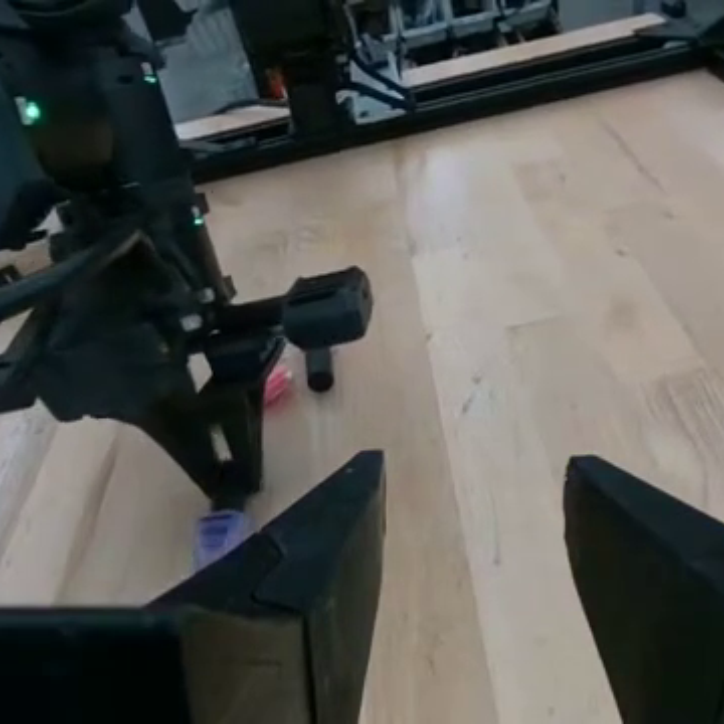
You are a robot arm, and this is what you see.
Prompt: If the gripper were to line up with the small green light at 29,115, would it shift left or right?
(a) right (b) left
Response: b

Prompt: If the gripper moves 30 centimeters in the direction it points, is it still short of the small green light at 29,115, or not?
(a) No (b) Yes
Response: a

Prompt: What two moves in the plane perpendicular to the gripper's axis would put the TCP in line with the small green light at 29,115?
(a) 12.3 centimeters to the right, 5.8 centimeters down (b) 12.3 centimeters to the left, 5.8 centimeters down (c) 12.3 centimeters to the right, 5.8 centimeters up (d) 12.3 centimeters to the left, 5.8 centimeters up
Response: d

